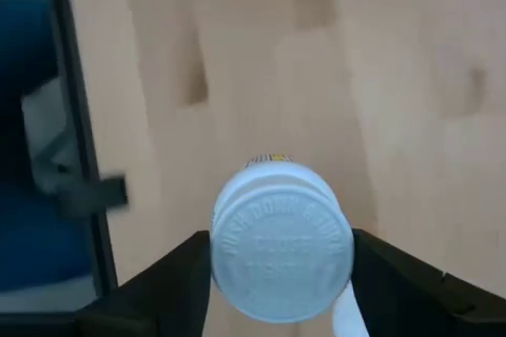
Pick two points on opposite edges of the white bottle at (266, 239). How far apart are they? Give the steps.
Physical span ~ 4.1 cm
Opposite edges: (211, 239), (352, 239)
Span in pixels = 352 - 211 = 141 px
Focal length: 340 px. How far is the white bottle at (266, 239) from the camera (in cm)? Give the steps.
Depth = focal length * physical span / span in pixels = 340 * 4.1 / 141 = 9.9 cm
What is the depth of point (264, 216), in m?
0.097
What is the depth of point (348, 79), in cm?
21.6
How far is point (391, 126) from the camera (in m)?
0.211
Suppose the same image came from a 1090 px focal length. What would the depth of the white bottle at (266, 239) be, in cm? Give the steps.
Depth = focal length * physical span / span in pixels = 1090 * 4.1 / 141 = 31.7 cm
